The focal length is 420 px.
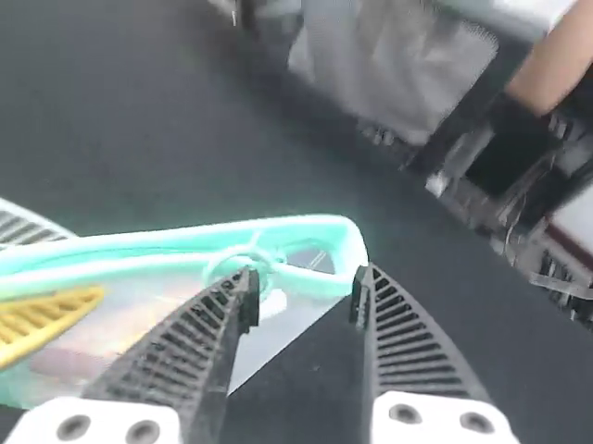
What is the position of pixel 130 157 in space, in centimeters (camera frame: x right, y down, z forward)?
(-16.2, -6.0, 38.8)

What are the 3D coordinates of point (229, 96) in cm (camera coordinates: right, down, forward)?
(-8.6, -14.2, 47.3)

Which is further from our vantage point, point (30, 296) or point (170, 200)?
point (170, 200)

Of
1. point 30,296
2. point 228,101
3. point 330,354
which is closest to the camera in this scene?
point 30,296

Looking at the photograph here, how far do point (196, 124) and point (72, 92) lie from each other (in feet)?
0.393

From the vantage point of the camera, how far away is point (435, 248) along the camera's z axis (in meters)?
0.442

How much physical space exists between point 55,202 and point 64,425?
31.9 centimetres

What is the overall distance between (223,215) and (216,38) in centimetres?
26.3

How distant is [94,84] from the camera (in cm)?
42.2

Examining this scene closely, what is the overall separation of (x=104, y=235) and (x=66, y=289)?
9.44 inches

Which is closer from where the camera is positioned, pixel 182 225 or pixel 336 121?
pixel 182 225

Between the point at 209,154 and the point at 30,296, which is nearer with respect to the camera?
the point at 30,296

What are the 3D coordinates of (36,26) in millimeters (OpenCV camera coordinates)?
(-286, -209, 443)

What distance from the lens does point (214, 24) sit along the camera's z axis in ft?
1.755

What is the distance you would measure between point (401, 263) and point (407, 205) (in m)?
0.077

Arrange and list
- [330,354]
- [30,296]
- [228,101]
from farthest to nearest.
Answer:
[228,101] > [330,354] > [30,296]

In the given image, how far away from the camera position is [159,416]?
7.1 centimetres

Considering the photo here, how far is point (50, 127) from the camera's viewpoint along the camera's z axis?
14.92 inches

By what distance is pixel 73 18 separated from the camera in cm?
46.7

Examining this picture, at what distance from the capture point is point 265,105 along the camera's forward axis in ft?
1.580

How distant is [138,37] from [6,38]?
0.130 metres

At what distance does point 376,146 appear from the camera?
19.77 inches

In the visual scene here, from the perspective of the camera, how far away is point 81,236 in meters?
0.334
